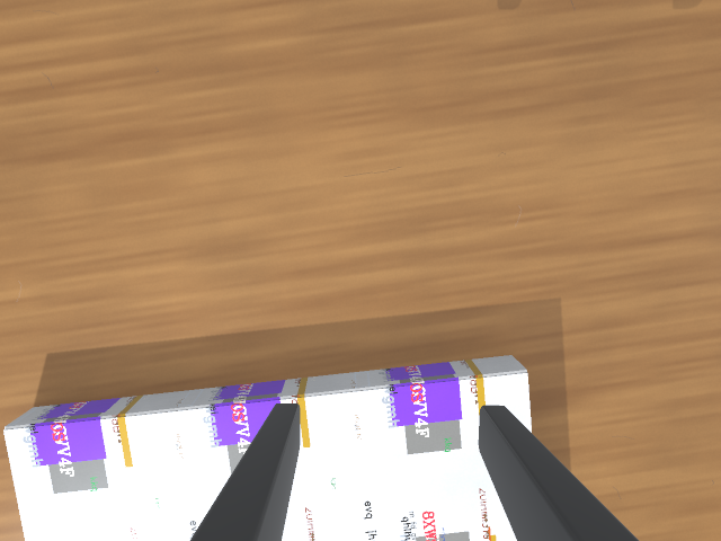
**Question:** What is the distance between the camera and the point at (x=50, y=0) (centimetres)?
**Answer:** I'd say 23.6 cm.

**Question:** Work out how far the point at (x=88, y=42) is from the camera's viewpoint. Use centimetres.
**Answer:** About 23.8 cm from the camera.

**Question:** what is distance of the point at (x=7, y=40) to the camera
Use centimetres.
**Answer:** The depth is 23.7 cm.

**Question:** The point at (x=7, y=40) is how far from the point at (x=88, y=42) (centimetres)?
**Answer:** Looks like 3.3 cm.

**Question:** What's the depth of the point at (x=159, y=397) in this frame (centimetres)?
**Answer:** That's 25.3 cm.

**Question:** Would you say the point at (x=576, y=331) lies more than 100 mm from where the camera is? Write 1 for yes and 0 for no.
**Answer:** 1

